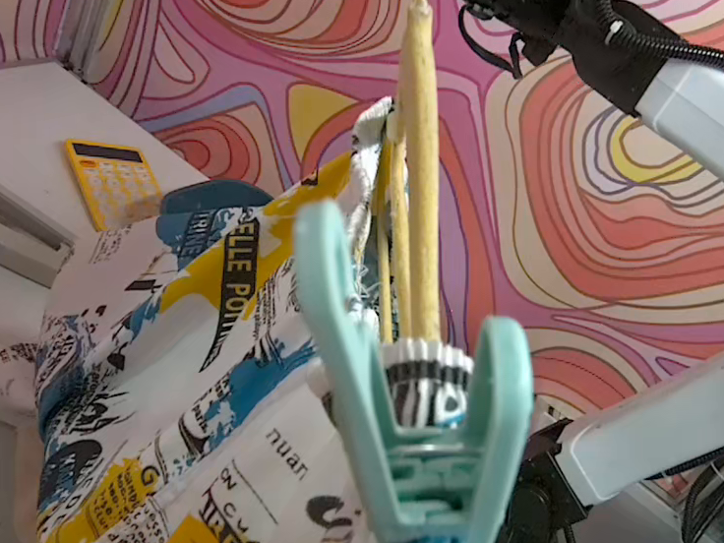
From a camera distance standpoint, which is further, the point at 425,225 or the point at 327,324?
the point at 425,225

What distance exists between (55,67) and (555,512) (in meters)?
0.796

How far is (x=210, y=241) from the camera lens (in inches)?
13.38

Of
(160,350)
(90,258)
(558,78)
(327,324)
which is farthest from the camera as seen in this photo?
(558,78)

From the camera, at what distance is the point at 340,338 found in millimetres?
85

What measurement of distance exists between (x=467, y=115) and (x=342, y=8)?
0.195 metres

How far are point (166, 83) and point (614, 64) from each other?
67.1 centimetres

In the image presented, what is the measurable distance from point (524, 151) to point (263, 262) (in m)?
0.545

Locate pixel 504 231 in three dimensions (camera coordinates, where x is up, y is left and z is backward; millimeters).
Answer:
(47, -183, -821)

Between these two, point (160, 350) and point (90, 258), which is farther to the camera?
point (90, 258)

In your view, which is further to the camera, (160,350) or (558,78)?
(558,78)

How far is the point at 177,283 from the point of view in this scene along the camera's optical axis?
1.113ft

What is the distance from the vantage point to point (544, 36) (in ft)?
1.600

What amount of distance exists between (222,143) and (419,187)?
0.854 m

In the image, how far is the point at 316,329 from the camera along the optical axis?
0.281 ft

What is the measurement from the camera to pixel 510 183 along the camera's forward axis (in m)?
0.797

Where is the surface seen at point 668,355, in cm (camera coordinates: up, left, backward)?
(-10.0, -38.9, -79.7)

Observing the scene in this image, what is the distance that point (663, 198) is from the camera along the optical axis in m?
0.735

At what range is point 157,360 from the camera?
1.066 feet

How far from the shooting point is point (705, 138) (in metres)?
0.442

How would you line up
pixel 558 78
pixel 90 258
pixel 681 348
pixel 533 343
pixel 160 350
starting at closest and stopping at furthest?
pixel 160 350
pixel 90 258
pixel 558 78
pixel 681 348
pixel 533 343

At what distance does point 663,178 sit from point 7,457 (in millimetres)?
678

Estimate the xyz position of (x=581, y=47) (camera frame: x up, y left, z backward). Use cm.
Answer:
(14.8, -15.8, -45.8)
